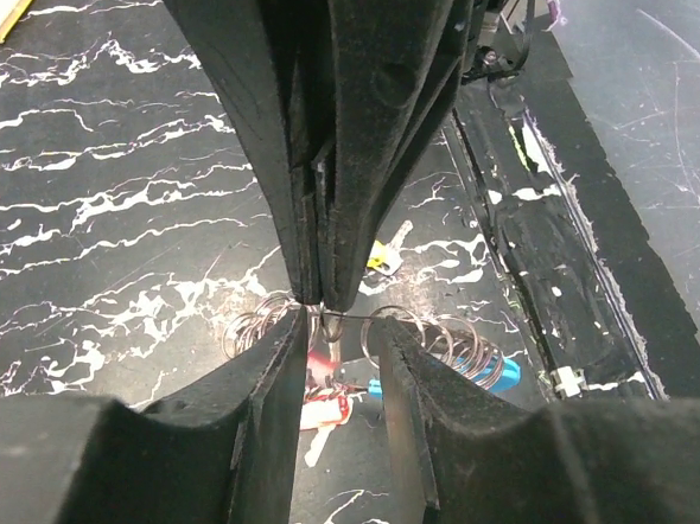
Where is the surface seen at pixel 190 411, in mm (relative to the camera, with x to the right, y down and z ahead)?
(-24, 23, 70)

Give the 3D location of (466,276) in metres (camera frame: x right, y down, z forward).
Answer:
(0.093, 0.012, 0.370)

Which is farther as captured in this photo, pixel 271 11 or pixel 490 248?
pixel 490 248

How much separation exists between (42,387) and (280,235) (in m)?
0.30

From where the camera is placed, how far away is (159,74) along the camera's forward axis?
44.4cm

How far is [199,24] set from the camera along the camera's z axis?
0.274 ft

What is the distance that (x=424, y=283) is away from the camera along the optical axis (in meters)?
0.37

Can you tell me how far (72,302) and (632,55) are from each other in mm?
568

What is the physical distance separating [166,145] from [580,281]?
370 mm

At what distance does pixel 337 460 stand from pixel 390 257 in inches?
6.14

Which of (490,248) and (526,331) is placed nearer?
(526,331)

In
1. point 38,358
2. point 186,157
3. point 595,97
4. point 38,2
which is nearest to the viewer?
point 38,358

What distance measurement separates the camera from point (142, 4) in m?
0.48

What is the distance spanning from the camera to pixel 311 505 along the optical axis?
0.993 feet

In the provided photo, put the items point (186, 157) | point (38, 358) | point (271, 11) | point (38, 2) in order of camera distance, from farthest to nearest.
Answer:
point (38, 2), point (186, 157), point (38, 358), point (271, 11)

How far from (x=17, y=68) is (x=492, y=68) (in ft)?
1.51

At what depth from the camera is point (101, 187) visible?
39.2cm

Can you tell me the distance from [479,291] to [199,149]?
0.27 m

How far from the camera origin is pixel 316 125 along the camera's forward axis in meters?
0.11

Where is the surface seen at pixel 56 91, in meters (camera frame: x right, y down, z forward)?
(-0.278, -0.161, 0.432)

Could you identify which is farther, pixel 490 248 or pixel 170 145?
pixel 170 145

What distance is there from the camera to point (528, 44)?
463mm

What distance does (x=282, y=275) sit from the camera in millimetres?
366
